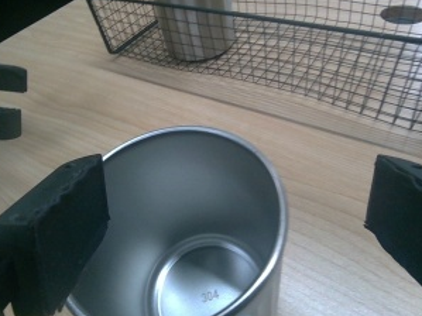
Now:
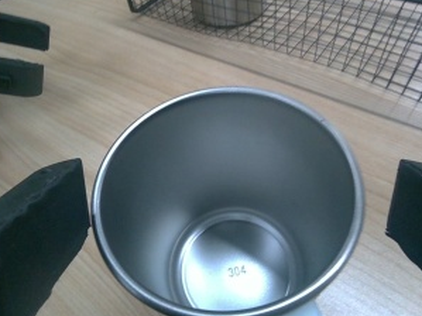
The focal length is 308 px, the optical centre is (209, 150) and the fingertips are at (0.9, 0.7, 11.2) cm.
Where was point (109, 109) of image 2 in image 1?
[88, 147]
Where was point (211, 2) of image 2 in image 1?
[179, 41]
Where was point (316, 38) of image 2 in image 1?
[280, 67]
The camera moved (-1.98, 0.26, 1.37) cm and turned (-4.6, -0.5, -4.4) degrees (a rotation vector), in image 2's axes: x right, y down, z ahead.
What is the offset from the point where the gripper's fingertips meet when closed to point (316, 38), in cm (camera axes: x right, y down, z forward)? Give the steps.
Same point in image 1: (280, 67)
Lens distortion: small
Without the rotation = (280, 67) rotated by (4.6, 0.5, 4.4) degrees = (292, 46)
Parallax in x = 292 - 316 = -24 px
Pixels from centre = 292 - 209 = 83 px
Depth = (focal length * move right - pixels from centre * move ahead) / parallax = (308 * (-1.98) - 83 * 1.37) / (-24) = (-609.84 - 113.71) / (-24) = -723.55 / (-24) = 30.1 cm
Right of the camera ~ 10.6 cm
Down from the camera ~ -11.1 cm
From the fingertips = (right, down, depth) - fingertips = (10.6, -11.1, 30.1) - (0.9, 0.7, 11.2) = (9.7, -11.8, 18.9) cm
Would closing now pinch that exact spot? no
